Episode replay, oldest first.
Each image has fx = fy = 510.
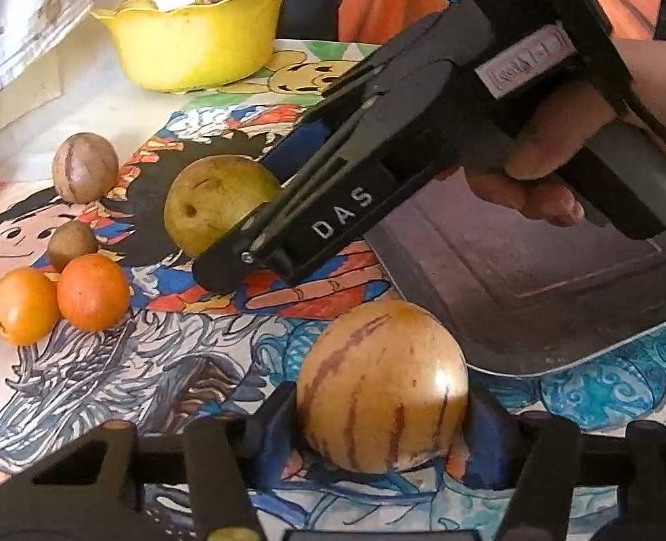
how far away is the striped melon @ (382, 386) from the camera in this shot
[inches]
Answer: 4.7
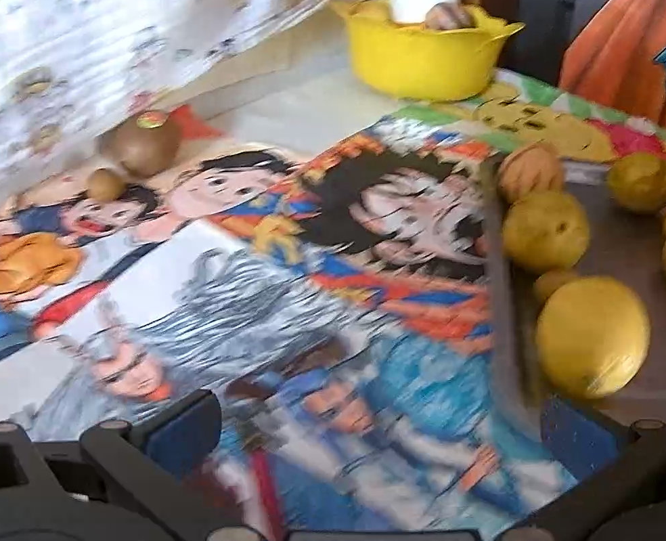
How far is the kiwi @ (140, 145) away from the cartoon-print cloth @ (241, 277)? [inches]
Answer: 6.4
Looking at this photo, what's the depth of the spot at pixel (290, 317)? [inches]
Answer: 10.3
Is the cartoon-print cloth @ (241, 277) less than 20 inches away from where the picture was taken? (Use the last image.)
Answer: Yes
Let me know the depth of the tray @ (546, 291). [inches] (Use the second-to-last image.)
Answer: 8.4
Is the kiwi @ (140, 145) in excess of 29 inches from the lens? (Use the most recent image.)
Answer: No
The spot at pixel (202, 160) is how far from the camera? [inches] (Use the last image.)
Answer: 16.4
